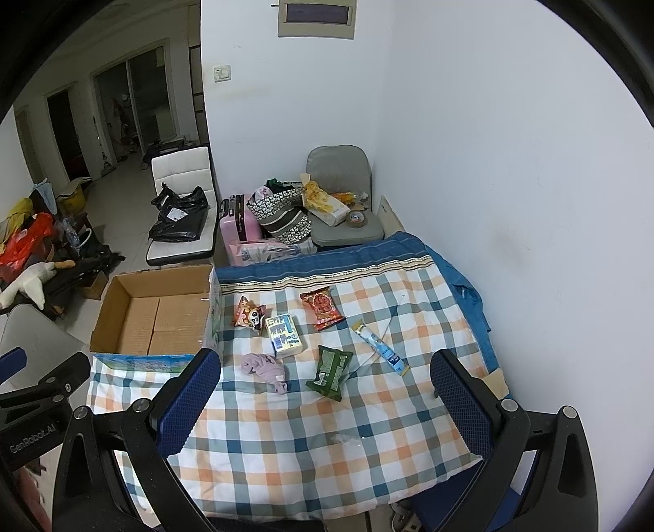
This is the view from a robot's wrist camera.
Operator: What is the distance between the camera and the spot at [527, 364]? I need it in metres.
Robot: Depth: 0.440 metres.
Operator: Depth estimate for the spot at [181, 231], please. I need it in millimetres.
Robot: 1170 millimetres from the camera.
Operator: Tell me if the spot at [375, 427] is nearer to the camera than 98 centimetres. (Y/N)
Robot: Y.
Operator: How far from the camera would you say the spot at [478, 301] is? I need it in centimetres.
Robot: Depth: 62.4 centimetres.
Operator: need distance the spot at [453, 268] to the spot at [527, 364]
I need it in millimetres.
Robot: Roughly 383 millimetres.
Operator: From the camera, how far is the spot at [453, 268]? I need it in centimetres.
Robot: Maybe 72.6 centimetres.
